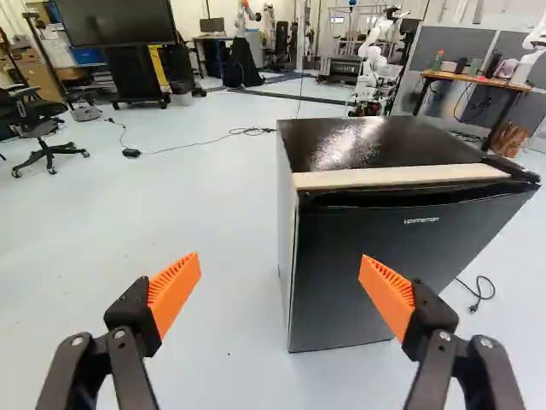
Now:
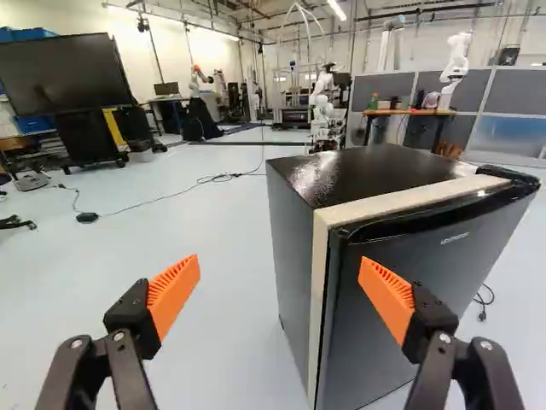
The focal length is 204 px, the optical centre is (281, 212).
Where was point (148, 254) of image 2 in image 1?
[178, 194]
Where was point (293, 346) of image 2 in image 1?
[282, 290]
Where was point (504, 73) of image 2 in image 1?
out of view
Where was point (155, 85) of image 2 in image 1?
[201, 20]
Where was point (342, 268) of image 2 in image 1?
[302, 225]
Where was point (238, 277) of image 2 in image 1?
[250, 227]
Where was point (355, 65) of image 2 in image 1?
[430, 11]
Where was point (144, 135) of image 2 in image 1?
[186, 76]
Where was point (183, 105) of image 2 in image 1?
[227, 45]
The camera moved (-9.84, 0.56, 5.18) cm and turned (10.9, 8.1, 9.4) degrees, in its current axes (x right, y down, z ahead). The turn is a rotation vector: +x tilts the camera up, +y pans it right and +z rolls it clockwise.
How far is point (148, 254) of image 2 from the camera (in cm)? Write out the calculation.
In image 1: (178, 194)
Lens distortion: small
With the camera's turn undone = (178, 194) rotated by (-10.9, -8.1, -9.4) degrees = (139, 254)
Shift in x = 139 - 148 = -9 px, too small to triangulate
Estimated depth: about 152.6 cm
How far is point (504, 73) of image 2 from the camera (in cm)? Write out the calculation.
In image 1: out of view, so can't triangulate
Estimated depth: about 243.0 cm
